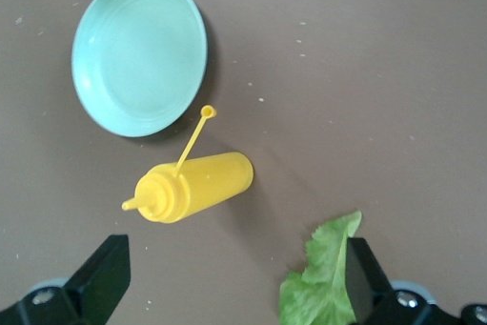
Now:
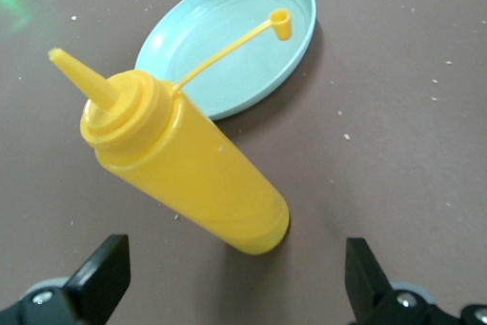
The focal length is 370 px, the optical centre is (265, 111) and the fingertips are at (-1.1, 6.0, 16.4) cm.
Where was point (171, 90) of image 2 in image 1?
[174, 173]
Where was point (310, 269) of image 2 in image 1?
[274, 184]
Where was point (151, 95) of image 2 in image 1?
[171, 187]
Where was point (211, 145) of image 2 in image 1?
[205, 180]
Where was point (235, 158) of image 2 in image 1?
[216, 172]
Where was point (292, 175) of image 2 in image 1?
[240, 137]
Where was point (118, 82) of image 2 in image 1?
[149, 187]
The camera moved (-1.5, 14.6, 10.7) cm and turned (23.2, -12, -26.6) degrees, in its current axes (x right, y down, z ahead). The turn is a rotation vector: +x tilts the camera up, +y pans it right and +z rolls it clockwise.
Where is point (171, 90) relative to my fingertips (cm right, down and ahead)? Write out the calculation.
In image 1: (174, 173)
Lens distortion: small
With the camera's turn undone = (174, 173) rotated by (-23.2, 12, 26.6) degrees = (188, 299)
Parallax in y = 299 - 90 = 209 px
Pixels from centre = 299 - 111 = 188 px
Depth = (focal length × move down - pixels from centre × move ahead) / parallax = (370 × 14.6 - 188 × 10.7) / 209 = (5402 - 2011.6) / 209 = 3390.4 / 209 = 16.2 cm
Right of the camera = (x - centre x) × depth / focal length = (171 - 265) × 16.2 / 370 = -4.1 cm
Down from the camera = (y - centre y) × depth / focal length = (90 - 111) × 16.2 / 370 = -0.9 cm
From the fingertips = (right, down, depth) - fingertips = (-4.1, -0.9, 16.2) - (-1.1, 6.0, 16.4) = (-3.0, -6.9, -0.2) cm
Between the fingers? no
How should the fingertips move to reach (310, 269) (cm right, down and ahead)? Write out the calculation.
In image 1: (274, 184)
Lens distortion: small
With the camera's turn undone = (274, 184) rotated by (-23.2, 12, 26.6) degrees = (279, 377)
Parallax in y = 377 - 269 = 108 px
Pixels from centre = 377 - 111 = 266 px
Depth = (focal length × move down - pixels from centre × move ahead) / parallax = (370 × 14.6 - 266 × 10.7) / 108 = (5402 - 2846.2) / 108 = 2555.8 / 108 = 23.7 cm
Right of the camera = (x - centre x) × depth / focal length = (310 - 265) × 23.7 / 370 = 2.9 cm
Down from the camera = (y - centre y) × depth / focal length = (269 - 111) × 23.7 / 370 = 10.1 cm
From the fingertips = (right, down, depth) - fingertips = (2.9, 10.1, 23.7) - (-1.1, 6.0, 16.4) = (4.0, 4.1, 7.3) cm
Between the fingers? no
